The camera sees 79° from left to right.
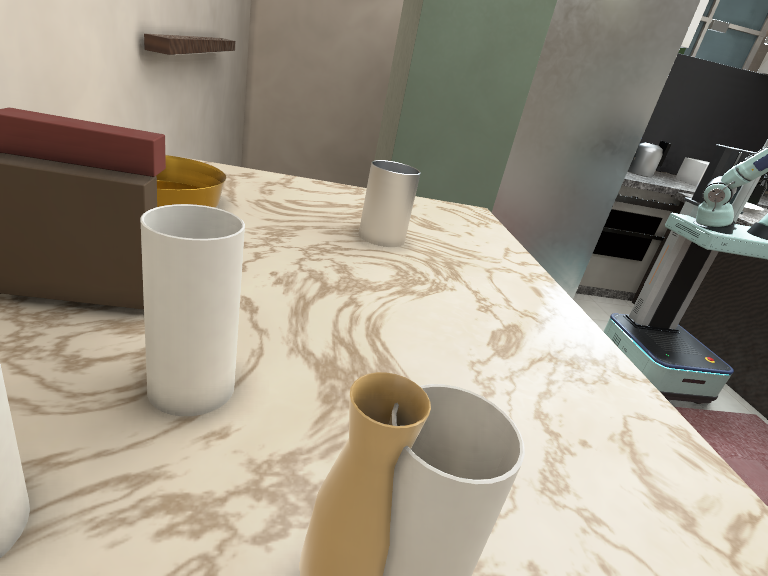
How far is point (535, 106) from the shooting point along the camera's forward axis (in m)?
2.69

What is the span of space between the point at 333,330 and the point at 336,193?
0.80m

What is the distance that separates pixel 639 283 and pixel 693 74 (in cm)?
173.3

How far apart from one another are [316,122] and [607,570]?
12.767 ft

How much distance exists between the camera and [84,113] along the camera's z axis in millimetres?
1267

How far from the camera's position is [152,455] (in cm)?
48.0

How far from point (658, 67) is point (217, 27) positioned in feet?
8.20

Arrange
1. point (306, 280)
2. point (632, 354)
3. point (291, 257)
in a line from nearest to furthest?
point (306, 280), point (291, 257), point (632, 354)

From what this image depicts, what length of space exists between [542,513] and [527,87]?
2.20 metres

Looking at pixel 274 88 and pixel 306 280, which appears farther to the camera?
pixel 274 88

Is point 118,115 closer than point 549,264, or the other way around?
point 118,115

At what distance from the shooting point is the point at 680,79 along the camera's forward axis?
3.75 metres

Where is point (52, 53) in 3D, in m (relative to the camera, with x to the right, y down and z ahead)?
(-0.773, -0.547, 1.086)

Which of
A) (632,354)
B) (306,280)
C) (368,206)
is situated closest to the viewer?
(306,280)

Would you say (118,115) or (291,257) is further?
(118,115)

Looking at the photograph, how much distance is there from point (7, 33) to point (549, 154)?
2.61m

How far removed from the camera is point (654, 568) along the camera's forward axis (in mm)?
477

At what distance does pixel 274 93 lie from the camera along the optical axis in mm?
3759

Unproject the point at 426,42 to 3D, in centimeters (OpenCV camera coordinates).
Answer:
(19.4, -112.2, 212.8)

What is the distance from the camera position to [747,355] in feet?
9.15

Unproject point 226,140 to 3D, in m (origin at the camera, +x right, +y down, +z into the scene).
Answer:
(-1.092, -1.023, 3.229)

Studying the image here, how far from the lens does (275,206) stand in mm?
1239

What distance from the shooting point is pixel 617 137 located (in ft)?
9.27
